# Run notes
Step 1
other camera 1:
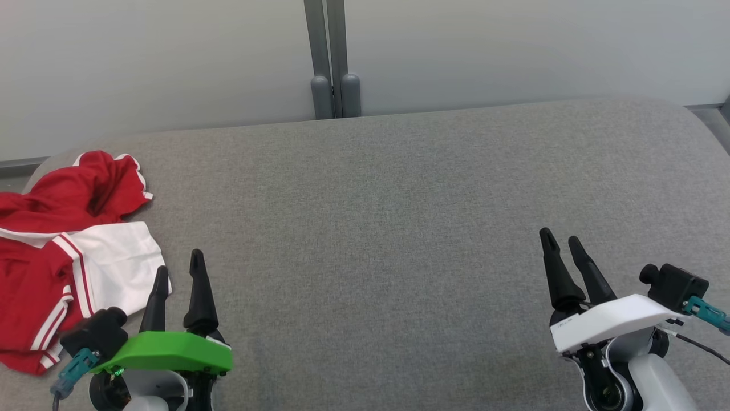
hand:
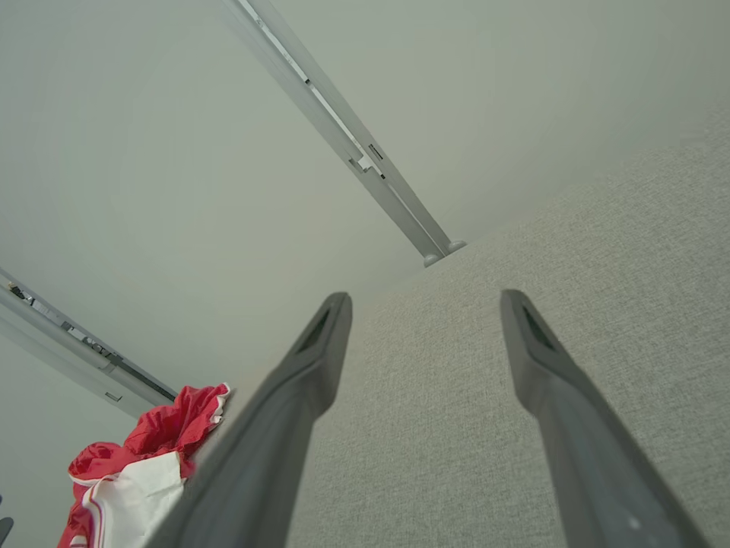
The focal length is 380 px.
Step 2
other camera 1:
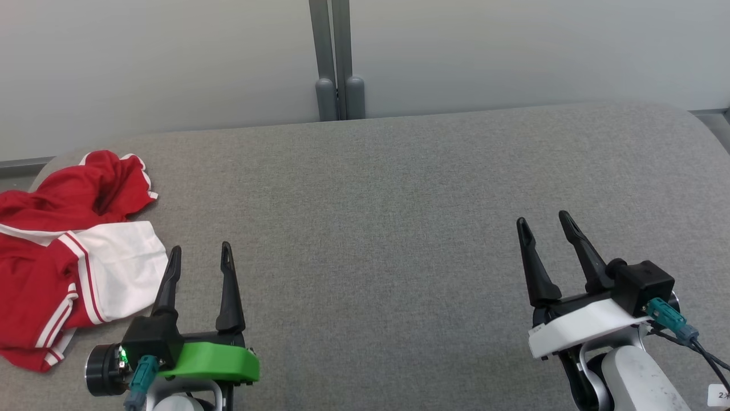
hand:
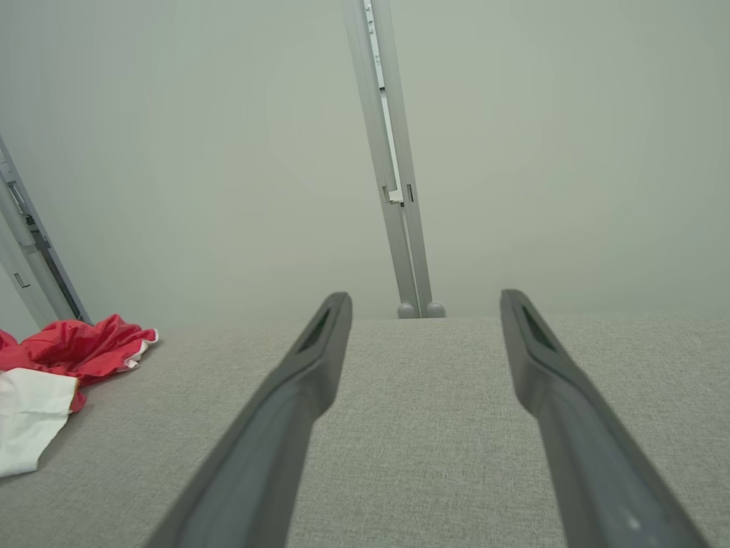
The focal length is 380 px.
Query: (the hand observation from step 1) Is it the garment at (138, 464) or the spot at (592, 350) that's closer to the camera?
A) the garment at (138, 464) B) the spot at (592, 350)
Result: B
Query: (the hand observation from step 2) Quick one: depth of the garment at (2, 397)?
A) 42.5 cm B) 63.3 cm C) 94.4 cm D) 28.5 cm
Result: A
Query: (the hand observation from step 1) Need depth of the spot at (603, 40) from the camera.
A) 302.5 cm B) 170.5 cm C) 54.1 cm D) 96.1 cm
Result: C
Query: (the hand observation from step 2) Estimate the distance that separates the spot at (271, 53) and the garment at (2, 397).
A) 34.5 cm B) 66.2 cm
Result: B
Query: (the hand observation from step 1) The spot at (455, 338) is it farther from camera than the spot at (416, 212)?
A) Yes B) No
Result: B
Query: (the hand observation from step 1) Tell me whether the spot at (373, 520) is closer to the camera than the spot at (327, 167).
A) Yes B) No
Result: A
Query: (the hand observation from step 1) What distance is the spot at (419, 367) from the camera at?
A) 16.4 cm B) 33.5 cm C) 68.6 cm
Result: B
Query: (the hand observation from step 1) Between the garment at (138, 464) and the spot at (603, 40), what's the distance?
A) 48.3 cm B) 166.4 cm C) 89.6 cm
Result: C
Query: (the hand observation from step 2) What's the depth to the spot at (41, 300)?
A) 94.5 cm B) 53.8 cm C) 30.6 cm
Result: A
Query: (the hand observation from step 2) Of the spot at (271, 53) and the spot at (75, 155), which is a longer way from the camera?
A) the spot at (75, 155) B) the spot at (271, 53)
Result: A
